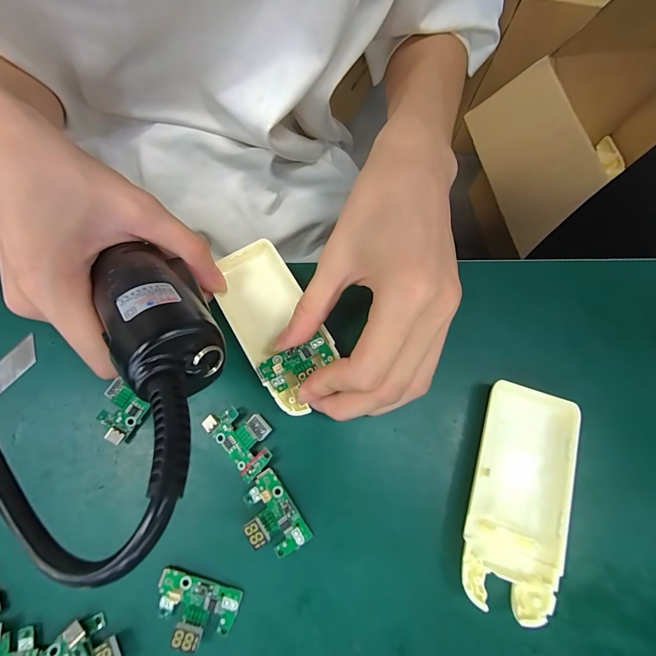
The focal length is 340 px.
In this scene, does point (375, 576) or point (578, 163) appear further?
point (578, 163)

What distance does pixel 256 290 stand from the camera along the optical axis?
0.209m

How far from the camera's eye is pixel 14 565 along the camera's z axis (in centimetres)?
17.4

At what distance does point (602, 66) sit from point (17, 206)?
1.480 m

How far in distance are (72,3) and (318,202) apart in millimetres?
215

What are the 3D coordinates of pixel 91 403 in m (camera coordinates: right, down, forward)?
(-0.135, 0.044, 0.195)

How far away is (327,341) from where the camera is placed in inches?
7.46

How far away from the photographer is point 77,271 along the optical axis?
5.71 inches

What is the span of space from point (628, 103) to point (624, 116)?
3.6 cm

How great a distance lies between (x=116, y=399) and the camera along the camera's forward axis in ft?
0.610

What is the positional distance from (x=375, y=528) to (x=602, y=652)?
4.52 inches

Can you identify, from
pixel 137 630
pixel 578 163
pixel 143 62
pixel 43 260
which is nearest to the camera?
pixel 43 260

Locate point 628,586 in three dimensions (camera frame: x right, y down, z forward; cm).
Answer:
(14.7, 12.6, 16.6)

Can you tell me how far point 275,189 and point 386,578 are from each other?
0.310 meters

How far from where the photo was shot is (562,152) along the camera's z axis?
2.227ft

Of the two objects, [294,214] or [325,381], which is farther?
[294,214]

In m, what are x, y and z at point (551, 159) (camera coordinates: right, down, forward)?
(0.456, -0.343, 0.694)

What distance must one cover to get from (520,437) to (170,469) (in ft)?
0.555

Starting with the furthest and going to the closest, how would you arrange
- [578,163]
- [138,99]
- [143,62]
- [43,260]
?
[578,163], [138,99], [143,62], [43,260]

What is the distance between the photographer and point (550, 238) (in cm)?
45.2

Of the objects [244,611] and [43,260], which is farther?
[244,611]

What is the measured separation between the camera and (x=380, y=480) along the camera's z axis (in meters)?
0.182

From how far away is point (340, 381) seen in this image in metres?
0.151
